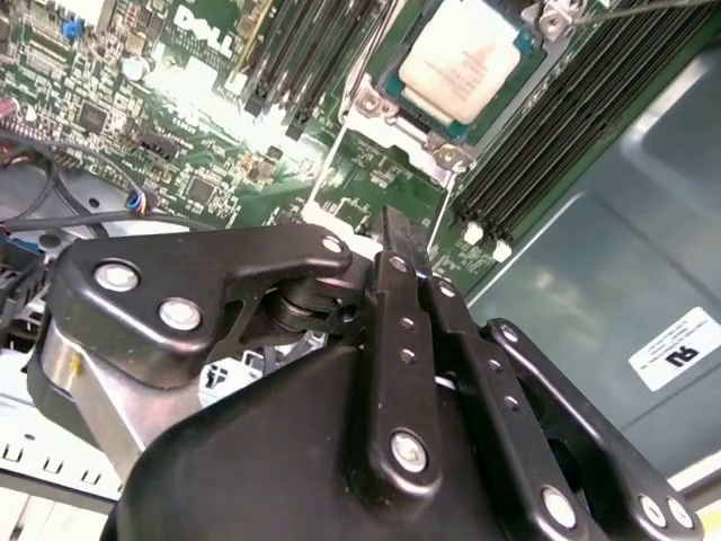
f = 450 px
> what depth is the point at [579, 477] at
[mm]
96 mm
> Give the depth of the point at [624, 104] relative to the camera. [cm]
21.1 cm
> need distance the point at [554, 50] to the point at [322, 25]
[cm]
10.4 cm
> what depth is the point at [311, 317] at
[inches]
4.4 in
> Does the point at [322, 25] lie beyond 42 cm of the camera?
no
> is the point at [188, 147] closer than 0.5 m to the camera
yes
